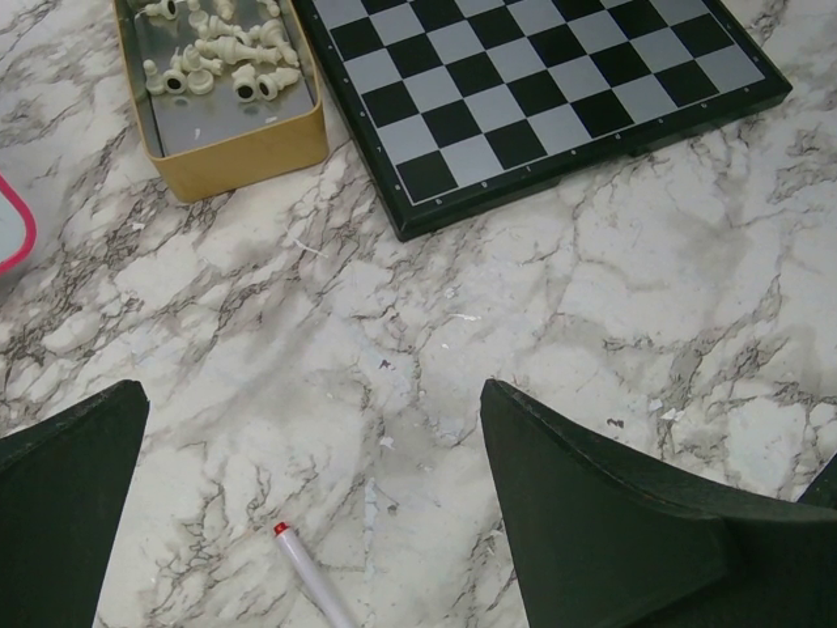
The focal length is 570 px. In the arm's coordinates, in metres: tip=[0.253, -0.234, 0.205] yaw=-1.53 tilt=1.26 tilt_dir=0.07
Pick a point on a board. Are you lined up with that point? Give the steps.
Board: pixel (501, 92)
Going straight down, the gripper lands at: (348, 479)
Offset right in the picture ≈ 0.108 m
Offset up in the picture ≈ 0.252 m
Picture right, in the arm's axes = (cos(yaw), sin(yaw)) = (cos(-1.53), sin(-1.53)) = (0.041, -0.999)
Picture up, in the arm's axes = (-sin(yaw), cos(yaw)) = (0.999, 0.041)
Move = offset right × picture right + offset up × picture up = 0.108 × (0.041, -0.999) + 0.252 × (0.999, 0.041) = (0.256, -0.098) m
New position = tip + move = (0.253, -0.234) + (0.256, -0.098) = (0.509, -0.332) m
Distance to move = √(0.256² + (-0.098)²) = 0.274 m
Lined up (within 0.02 m)? 0.274 ≥ 0.02, so no
